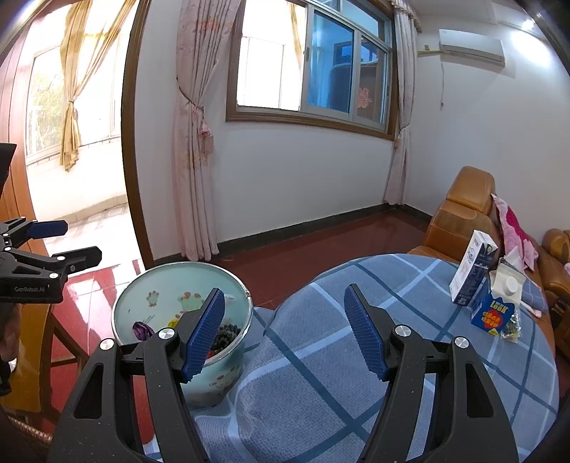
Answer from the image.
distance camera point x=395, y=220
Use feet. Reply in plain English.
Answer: About 7.5 feet from the camera.
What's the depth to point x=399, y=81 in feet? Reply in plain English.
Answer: It's 5.5 feet away.
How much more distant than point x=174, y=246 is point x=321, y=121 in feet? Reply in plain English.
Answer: Point x=321, y=121 sits 0.8 feet further back.
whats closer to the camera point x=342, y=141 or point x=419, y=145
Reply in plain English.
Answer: Pretty sure it's point x=342, y=141.
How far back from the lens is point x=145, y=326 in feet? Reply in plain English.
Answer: Its depth is about 1.0 feet.
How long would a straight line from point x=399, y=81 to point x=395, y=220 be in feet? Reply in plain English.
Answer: I'd say 5.2 feet.
